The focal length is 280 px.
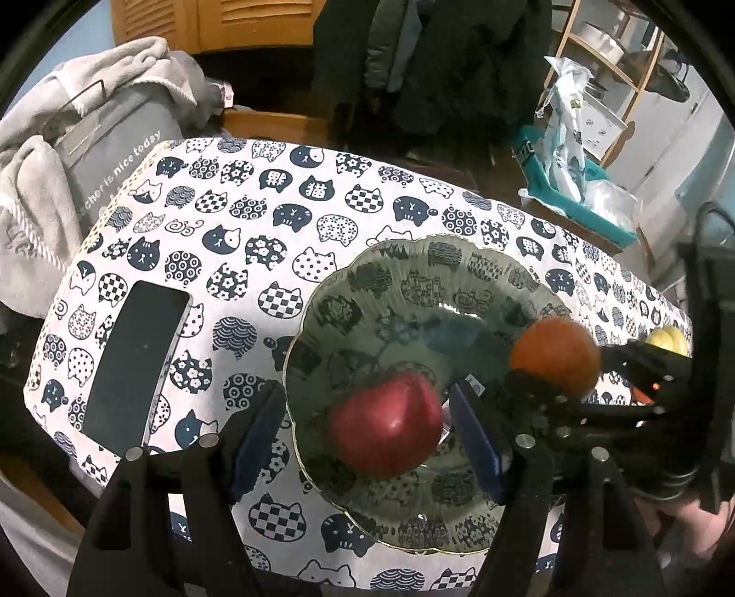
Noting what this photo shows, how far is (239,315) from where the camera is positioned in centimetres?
22.7

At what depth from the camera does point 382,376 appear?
22.5cm

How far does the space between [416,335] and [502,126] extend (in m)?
0.540

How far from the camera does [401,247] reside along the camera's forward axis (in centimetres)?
27.4

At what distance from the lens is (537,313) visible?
0.834 feet

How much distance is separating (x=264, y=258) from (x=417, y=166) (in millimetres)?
611

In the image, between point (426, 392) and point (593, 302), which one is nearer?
point (426, 392)

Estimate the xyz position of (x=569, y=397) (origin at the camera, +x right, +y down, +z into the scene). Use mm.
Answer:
(106, 45, 114)

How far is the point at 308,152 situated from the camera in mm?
285

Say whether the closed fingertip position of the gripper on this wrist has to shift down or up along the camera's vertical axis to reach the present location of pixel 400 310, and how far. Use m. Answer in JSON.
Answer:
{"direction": "up", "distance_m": 0.035}

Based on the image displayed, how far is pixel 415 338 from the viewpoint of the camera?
0.802ft

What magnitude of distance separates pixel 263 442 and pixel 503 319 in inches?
9.64

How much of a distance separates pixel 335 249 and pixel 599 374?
0.249 meters

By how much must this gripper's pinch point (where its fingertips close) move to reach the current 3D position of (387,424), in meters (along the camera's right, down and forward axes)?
(0.012, 0.026, 0.012)

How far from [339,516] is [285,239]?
245 millimetres

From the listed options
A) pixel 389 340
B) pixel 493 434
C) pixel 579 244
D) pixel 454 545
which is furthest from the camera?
pixel 579 244

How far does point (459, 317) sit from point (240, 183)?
27.4 centimetres

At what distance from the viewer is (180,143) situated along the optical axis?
0.269m

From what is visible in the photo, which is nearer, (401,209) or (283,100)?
(401,209)

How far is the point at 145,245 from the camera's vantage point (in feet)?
0.724

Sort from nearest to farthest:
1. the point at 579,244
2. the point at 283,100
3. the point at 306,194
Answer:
the point at 306,194 < the point at 579,244 < the point at 283,100

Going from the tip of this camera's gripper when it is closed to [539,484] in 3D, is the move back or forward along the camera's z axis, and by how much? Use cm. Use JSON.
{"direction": "back", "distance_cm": 7.9}

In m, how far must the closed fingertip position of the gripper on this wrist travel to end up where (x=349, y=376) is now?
0.094

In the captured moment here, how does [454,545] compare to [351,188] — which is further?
[351,188]

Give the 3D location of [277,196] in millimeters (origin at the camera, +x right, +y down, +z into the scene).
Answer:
(-95, -122, 276)

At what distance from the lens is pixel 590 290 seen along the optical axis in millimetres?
287

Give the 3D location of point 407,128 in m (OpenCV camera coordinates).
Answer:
(0.079, -0.344, 0.450)
